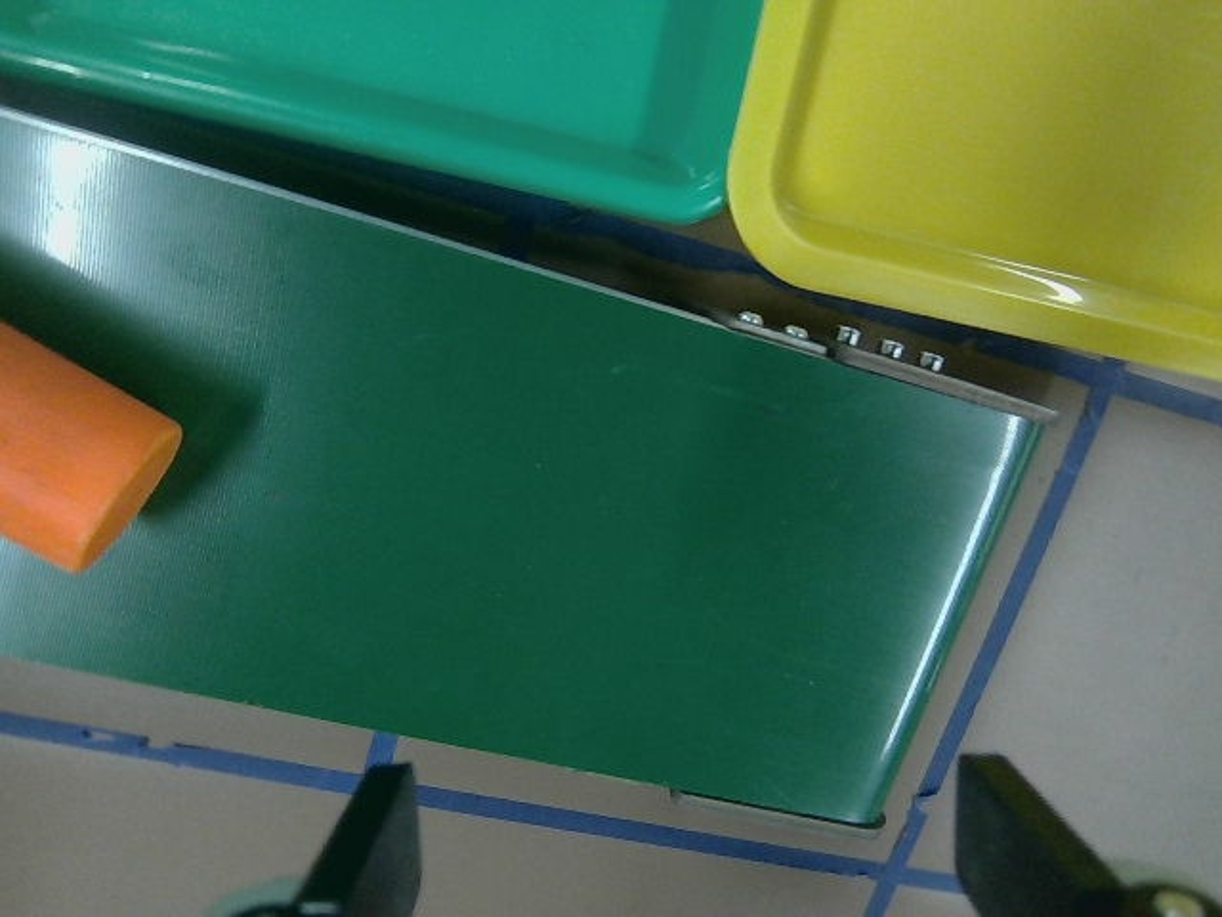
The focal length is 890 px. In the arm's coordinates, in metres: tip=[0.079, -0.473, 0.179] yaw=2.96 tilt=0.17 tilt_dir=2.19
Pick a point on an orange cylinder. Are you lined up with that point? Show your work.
Orange cylinder: at (86, 449)
Spot straight below the gripper: (609, 568)
Offset right in the image ≈ -0.131 m
Offset up in the image ≈ 0.049 m
Image right, in the arm's axes = (cos(yaw), sin(yaw)) = (cos(2.96), sin(2.96)) = (-0.984, 0.181)
Image up, in the arm's axes = (-sin(yaw), cos(yaw)) = (-0.181, -0.984)
Move = offset right × image right + offset up × image up = -0.131 × (-0.984, 0.181) + 0.049 × (-0.181, -0.984) = (0.120, -0.072) m
Target = tip + move = (0.079, -0.473) + (0.120, -0.072) = (0.199, -0.545) m
Distance to move = √(0.120² + (-0.072)²) = 0.140 m
Lined up (within 0.02 m)? 0.140 ≥ 0.02, so no
